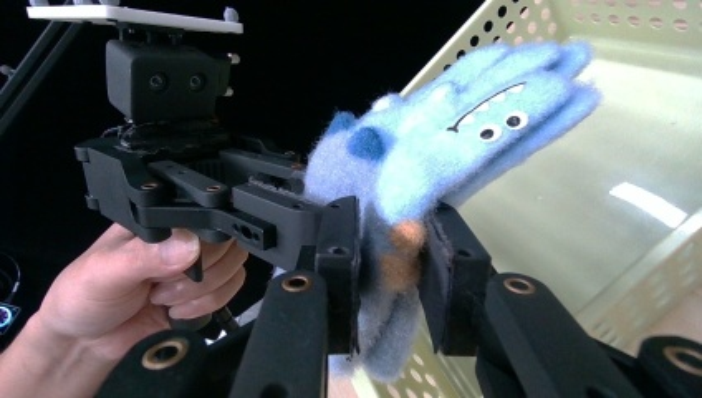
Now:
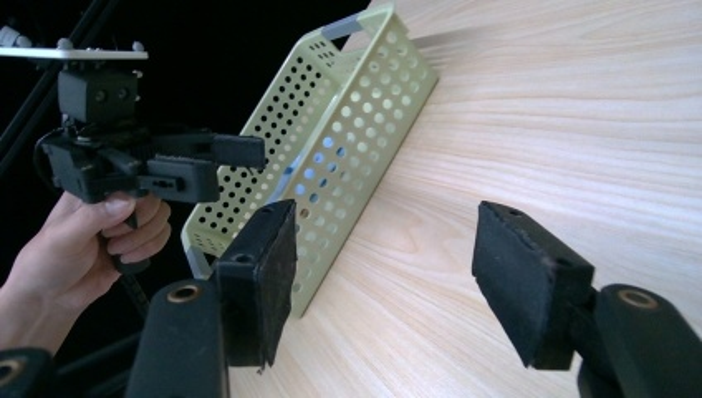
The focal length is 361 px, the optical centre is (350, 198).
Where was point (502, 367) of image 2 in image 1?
out of view
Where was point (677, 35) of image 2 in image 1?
out of view
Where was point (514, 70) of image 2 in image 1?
out of view
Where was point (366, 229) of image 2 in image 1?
hidden
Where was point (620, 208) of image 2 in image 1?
out of view
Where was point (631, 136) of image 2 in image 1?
out of view
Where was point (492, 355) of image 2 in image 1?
out of view
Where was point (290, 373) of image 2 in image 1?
out of view
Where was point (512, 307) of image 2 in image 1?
on the gripper
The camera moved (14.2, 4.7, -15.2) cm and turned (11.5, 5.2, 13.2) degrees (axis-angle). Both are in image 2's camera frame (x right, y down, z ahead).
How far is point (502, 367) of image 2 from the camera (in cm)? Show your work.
Same point in image 1: out of view, so can't triangulate
Depth by eye ≈ 18.8 cm
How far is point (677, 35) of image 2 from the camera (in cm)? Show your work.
Same point in image 1: out of view, so can't triangulate
Depth by eye ≈ 20.1 cm
